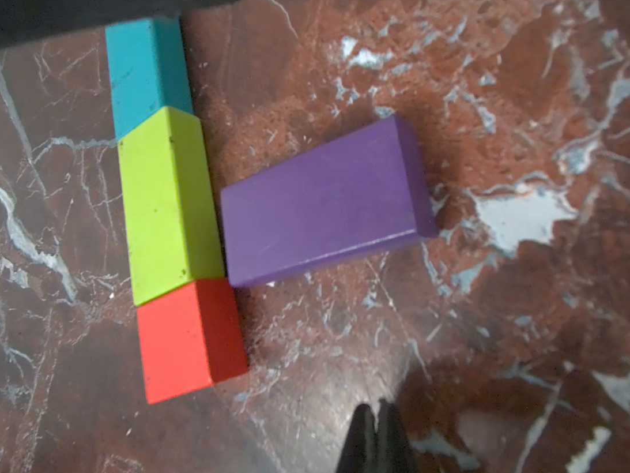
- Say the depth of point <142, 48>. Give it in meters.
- 0.154 m
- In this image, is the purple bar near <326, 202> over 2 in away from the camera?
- yes
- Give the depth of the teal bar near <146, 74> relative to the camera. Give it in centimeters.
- 15.1 cm
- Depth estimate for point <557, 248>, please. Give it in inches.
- 3.2 in
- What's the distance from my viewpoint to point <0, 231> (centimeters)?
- 24.8 cm
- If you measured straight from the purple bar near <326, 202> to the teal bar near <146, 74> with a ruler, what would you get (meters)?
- 0.095 m
